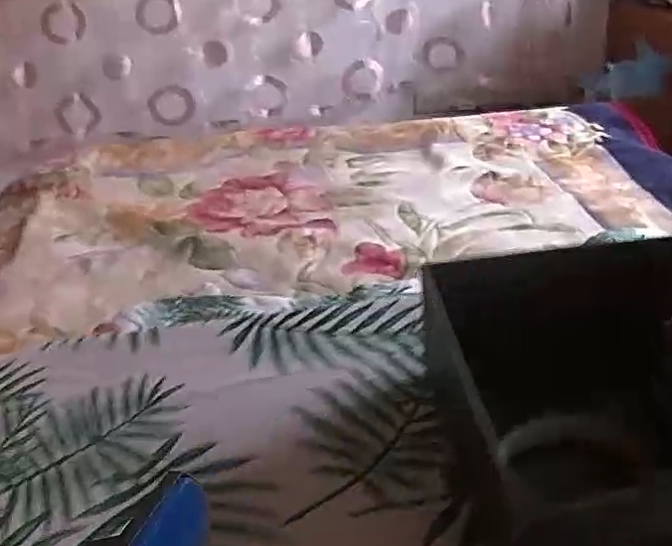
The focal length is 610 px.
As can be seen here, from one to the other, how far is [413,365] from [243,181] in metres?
0.965

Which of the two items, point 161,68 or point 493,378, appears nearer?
point 493,378

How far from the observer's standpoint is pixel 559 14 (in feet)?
6.338

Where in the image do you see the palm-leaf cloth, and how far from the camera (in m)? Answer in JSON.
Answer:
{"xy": [270, 423], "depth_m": 0.257}

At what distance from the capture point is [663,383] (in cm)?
22.3

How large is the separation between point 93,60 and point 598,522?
205.2 cm

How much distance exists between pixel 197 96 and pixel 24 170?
679 millimetres

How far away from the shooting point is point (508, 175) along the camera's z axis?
1.139m

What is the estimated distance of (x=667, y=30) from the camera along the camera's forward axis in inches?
65.81

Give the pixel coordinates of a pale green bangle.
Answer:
(574,458)

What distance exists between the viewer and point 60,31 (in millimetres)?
1755

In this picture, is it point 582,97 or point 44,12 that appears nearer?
point 44,12

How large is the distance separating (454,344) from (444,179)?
972 mm

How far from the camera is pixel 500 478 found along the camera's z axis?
0.516 feet

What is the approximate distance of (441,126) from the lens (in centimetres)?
133.1

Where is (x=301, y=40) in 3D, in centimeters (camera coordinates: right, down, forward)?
(-13.3, -76.4, 191.9)

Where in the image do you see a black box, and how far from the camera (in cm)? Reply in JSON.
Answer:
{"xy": [633, 393], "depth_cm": 23.5}

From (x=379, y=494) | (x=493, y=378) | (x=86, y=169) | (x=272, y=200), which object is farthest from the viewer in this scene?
(x=86, y=169)

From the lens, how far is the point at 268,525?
0.212 metres

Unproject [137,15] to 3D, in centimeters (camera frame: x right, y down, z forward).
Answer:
(-66.7, -82.3, 178.4)
